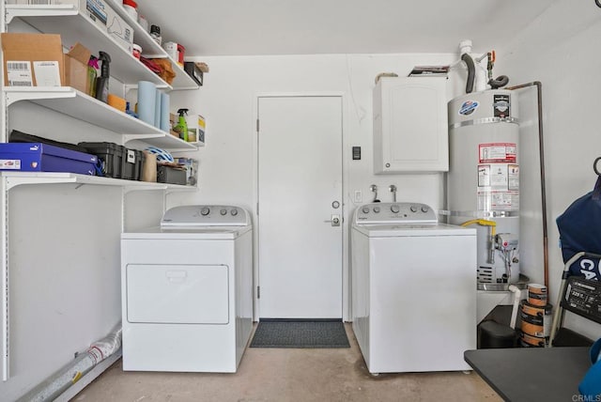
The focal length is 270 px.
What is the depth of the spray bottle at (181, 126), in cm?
224.2
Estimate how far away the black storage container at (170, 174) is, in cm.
199.5
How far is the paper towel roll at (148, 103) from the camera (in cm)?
177.9
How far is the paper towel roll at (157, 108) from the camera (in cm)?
190.5
